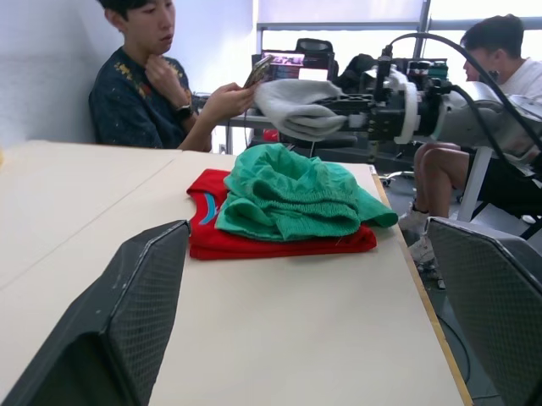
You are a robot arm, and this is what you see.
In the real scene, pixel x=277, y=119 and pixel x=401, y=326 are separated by 0.235 m, point to point.
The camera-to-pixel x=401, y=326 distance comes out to 0.278 m.
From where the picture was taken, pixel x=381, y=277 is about 0.340 m away.
